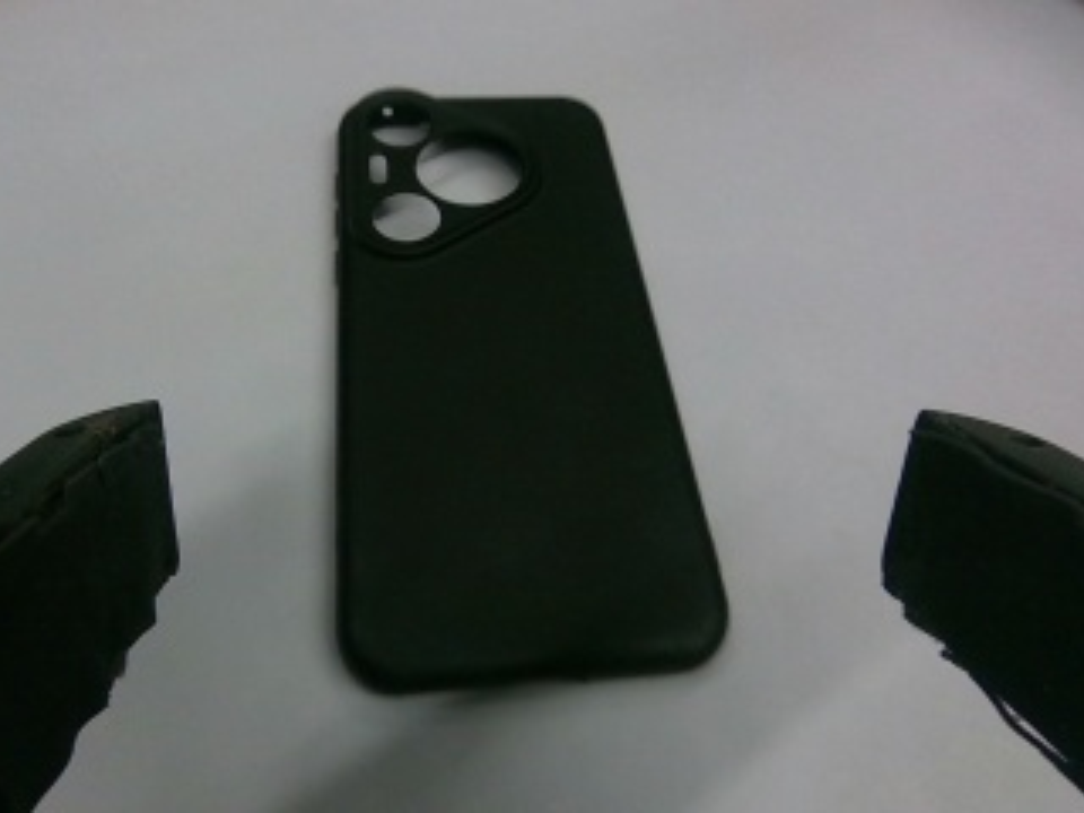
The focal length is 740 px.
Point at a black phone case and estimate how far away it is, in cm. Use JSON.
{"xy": [513, 387], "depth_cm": 17.0}
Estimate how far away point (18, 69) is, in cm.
22.9
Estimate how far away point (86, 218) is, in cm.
20.0
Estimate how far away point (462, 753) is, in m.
0.140
